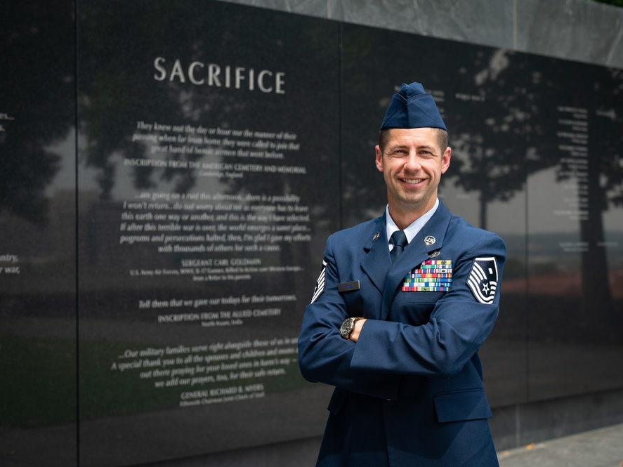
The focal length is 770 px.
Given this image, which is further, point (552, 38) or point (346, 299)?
point (552, 38)

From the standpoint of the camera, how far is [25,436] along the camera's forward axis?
385 cm

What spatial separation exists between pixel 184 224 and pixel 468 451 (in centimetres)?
257

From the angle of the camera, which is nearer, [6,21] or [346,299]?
[346,299]

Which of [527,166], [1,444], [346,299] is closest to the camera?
[346,299]

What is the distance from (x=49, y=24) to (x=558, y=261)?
419 cm

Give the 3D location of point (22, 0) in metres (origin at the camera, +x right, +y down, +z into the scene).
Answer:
(-1.45, -1.17, 3.87)

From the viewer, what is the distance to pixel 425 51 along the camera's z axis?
17.9 feet

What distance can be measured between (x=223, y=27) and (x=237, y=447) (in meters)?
2.49

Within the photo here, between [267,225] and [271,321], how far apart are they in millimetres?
592

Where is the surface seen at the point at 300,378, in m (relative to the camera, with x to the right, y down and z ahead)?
(-0.07, 0.91, 4.81)

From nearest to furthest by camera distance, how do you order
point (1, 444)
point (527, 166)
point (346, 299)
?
point (346, 299)
point (1, 444)
point (527, 166)

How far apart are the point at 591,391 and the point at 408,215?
15.4 ft

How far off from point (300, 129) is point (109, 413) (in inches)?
80.4

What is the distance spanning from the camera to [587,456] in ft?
18.6

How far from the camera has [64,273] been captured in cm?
397

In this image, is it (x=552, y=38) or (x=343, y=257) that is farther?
(x=552, y=38)

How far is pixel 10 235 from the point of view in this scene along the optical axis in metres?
3.81

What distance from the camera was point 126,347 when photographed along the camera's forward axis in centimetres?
415

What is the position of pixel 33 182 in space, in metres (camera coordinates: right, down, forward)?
(-1.40, -0.26, 3.87)

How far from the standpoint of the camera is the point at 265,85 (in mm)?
4692

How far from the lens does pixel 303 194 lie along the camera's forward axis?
4.83m

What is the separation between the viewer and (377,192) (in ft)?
17.0
